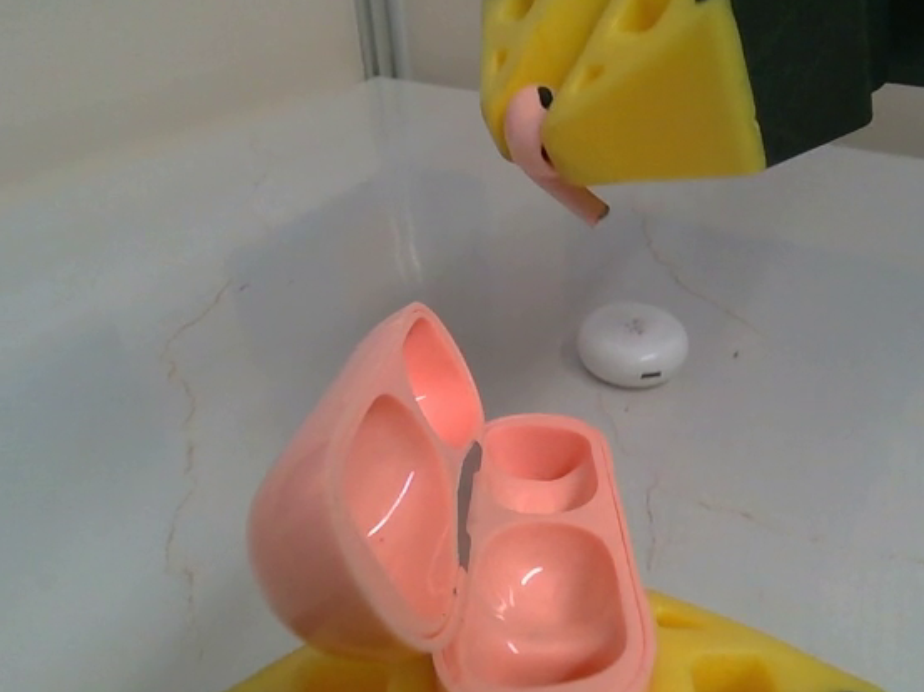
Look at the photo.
Shove the small white disc at (x=630, y=343) toward the lid at (x=353, y=532): does it go left or right in this picture?

left

Imagine looking back at the camera from the far side of the scene. Would the lid at (x=353, y=532) be on your right or left compared to the small white disc at (x=630, y=343)?

right

Cropping slivers off the image's lower edge, which object is lost sooner, the small white disc at (x=630, y=343) or the lid at (x=353, y=532)?

the lid

